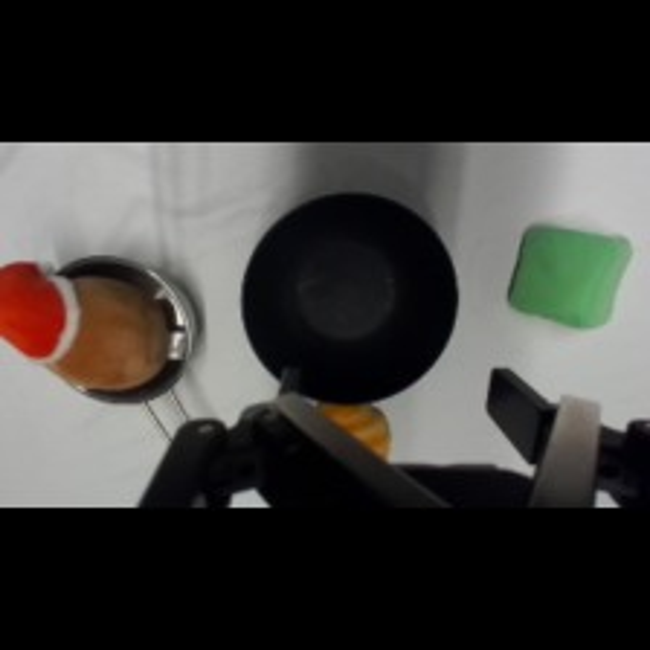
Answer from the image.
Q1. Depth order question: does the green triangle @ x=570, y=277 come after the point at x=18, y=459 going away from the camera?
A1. no

